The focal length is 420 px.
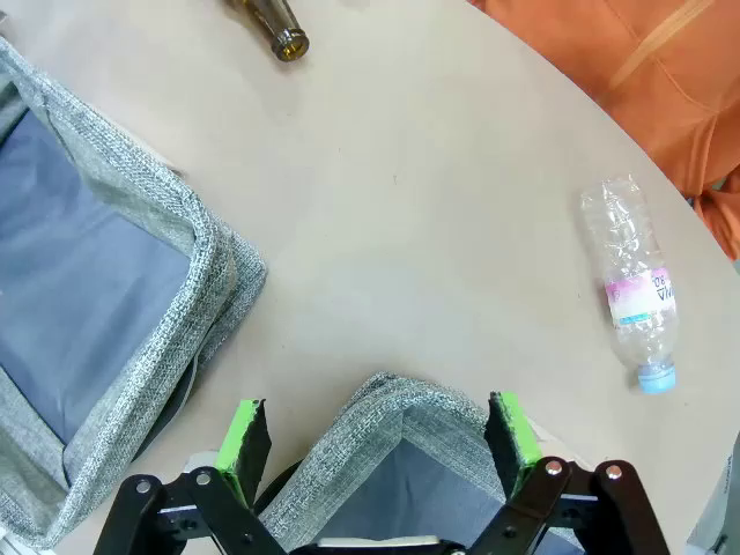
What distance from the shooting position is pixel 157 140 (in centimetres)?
26.9

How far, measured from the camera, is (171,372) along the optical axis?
16.8 cm

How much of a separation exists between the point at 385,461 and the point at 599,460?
0.595ft

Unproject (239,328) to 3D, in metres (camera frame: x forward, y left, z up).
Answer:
(0.258, 0.084, -0.029)

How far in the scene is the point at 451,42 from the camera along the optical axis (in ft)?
1.06

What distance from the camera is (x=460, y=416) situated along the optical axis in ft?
0.62

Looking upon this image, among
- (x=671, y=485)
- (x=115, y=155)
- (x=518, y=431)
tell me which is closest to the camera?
(x=518, y=431)

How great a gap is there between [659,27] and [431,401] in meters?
0.34

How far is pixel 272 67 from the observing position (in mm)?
292

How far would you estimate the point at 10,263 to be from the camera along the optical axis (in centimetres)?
22.9

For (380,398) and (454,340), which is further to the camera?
(454,340)

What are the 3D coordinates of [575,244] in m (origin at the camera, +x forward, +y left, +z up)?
(0.305, -0.165, 0.032)

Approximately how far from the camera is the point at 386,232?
283 mm

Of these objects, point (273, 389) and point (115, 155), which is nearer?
point (115, 155)

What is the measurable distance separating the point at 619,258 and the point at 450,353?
0.504 feet

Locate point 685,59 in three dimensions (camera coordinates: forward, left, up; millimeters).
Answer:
(237, -265, 189)

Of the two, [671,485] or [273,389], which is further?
[671,485]

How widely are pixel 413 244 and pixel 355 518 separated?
189mm

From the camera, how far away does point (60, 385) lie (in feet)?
0.73

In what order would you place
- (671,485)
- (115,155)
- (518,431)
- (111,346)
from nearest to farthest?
(518,431) → (115,155) → (111,346) → (671,485)

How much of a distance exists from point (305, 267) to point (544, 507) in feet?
0.72

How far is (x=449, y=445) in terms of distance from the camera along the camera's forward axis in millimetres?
253

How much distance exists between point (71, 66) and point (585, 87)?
48.3 centimetres
